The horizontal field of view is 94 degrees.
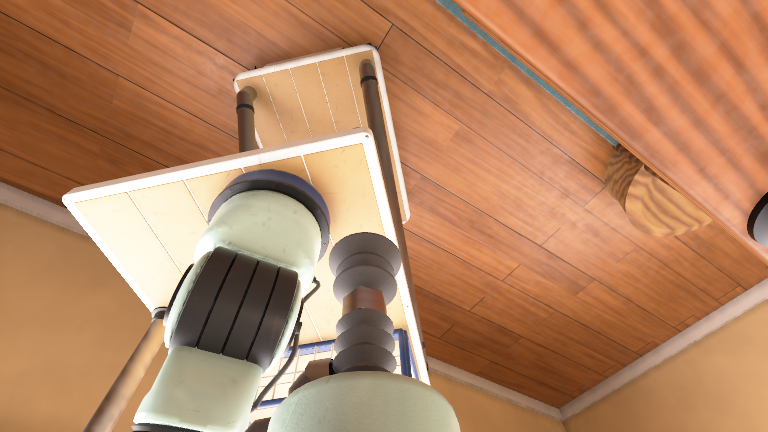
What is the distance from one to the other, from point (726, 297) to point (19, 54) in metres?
3.568

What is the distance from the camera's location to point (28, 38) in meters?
1.267

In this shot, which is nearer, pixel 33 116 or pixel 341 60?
pixel 341 60

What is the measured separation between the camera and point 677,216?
1.519 m

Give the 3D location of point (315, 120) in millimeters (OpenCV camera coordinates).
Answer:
(-250, -349, 1316)

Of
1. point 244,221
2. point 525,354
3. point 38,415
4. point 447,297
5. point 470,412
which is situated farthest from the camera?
point 525,354

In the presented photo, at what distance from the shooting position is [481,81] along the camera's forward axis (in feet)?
4.588

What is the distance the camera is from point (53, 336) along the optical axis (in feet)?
4.218

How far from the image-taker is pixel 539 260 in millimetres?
1904

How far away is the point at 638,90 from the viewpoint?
691mm

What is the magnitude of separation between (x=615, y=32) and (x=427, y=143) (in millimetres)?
921

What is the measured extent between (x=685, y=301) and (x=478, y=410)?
4.538ft

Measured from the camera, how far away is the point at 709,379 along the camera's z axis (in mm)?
2059

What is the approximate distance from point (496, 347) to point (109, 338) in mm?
2016

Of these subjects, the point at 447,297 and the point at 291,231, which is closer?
the point at 291,231

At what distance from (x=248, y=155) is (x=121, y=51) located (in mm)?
1206

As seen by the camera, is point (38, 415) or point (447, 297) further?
point (447, 297)

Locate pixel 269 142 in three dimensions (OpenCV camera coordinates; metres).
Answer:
(-0.431, -0.276, 1.355)

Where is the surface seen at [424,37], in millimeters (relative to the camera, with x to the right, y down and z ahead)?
(147, -648, 1308)

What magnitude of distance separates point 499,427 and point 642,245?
4.494 ft

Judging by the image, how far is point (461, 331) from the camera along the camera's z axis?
219.0cm

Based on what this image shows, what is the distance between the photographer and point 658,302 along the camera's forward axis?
6.924 feet

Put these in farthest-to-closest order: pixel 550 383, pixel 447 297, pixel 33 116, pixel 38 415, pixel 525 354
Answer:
pixel 550 383 → pixel 525 354 → pixel 447 297 → pixel 33 116 → pixel 38 415
